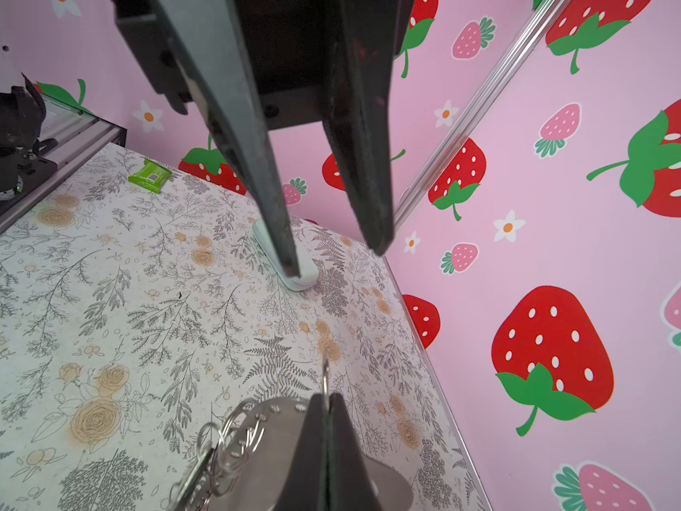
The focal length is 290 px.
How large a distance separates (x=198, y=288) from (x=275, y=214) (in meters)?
0.427

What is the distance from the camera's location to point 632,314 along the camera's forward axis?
407 millimetres

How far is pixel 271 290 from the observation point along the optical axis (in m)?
0.520

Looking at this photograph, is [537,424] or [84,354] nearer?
[84,354]

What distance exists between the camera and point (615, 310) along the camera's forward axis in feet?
1.382

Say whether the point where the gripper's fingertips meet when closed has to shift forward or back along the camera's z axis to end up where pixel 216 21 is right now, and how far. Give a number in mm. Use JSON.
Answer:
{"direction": "back", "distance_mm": 29}

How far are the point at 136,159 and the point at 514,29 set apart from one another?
2.835ft

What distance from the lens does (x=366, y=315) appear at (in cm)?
61.8

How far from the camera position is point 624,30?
50.9 centimetres

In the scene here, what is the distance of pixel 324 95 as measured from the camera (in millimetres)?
118

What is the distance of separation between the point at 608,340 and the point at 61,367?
67.5 cm

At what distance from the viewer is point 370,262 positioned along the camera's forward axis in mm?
802

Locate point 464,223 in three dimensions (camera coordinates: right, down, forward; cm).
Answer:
(28.9, -7.2, 68.7)

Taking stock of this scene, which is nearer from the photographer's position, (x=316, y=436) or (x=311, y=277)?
(x=316, y=436)

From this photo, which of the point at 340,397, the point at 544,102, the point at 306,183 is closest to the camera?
the point at 340,397

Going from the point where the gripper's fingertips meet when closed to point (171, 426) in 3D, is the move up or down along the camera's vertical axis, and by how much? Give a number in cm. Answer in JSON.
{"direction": "down", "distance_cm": 12.4}

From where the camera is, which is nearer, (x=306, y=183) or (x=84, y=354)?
(x=84, y=354)

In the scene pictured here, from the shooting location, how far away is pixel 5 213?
0.355 m

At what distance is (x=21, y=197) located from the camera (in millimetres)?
376

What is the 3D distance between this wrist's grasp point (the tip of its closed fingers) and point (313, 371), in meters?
0.376

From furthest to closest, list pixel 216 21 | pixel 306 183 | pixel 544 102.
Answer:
pixel 306 183 > pixel 544 102 > pixel 216 21

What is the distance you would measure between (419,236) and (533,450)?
482mm

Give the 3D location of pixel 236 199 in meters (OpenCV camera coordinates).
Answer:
(-0.251, -0.127, 0.670)

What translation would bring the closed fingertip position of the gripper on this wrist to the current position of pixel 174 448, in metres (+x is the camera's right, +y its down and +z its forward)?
(-0.166, 0.138, 0.196)

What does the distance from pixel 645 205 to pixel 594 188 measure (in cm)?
7.2

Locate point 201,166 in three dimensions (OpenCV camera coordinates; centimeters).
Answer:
(-35.0, -20.9, 69.5)

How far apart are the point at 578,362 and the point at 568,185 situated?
277 millimetres
